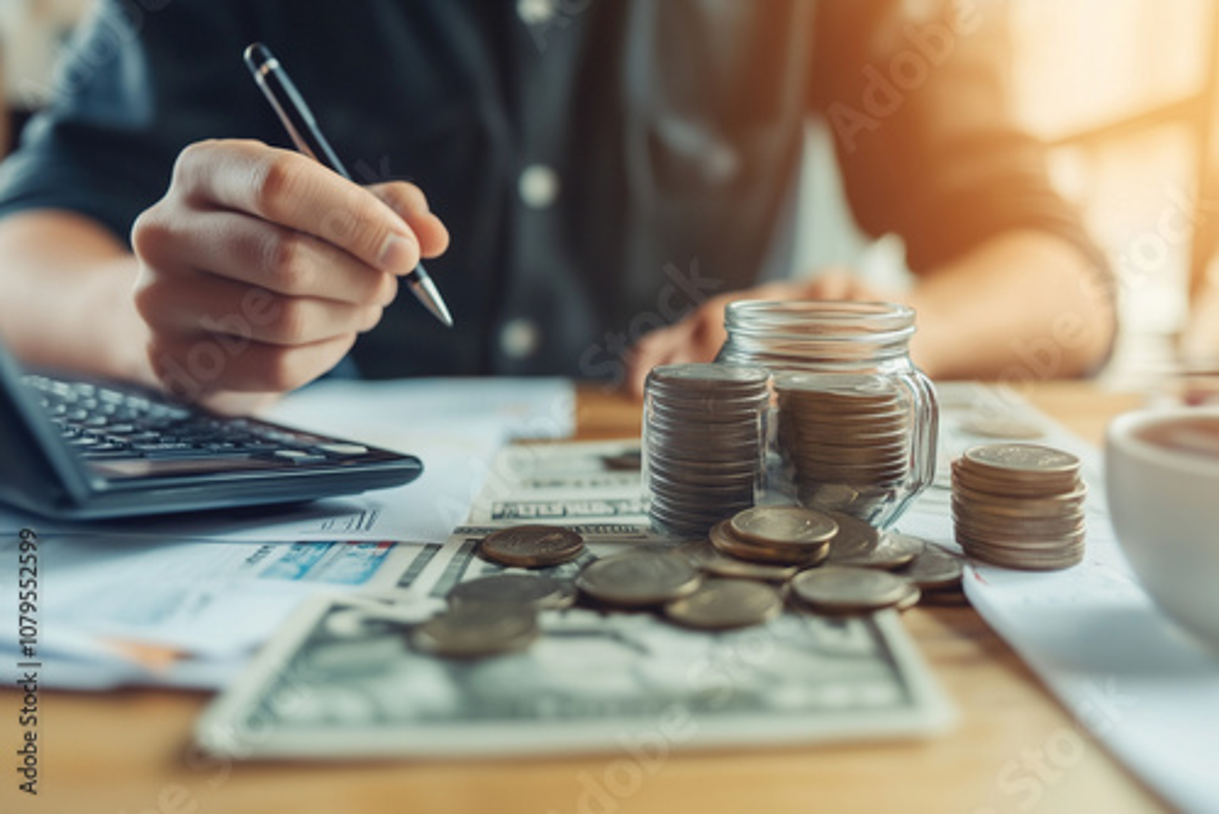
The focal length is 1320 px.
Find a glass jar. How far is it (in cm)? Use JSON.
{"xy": [839, 403], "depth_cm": 33.7}
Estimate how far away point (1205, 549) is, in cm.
26.0
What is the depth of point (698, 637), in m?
0.276
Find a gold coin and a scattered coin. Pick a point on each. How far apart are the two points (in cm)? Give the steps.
Gold coin: at (639, 578), depth ≈ 29.5 cm
Scattered coin: at (476, 632), depth ≈ 27.1 cm
Gap across the image ≈ 3.5 cm
Depth gap = 29.5 - 27.1 = 2.4 cm
Distance = sqrt(gap across the image^2 + depth gap^2) = sqrt(3.5^2 + 2.4^2) = 4.2 cm
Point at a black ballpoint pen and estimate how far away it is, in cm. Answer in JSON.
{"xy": [323, 149], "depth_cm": 41.3}
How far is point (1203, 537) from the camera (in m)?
0.260
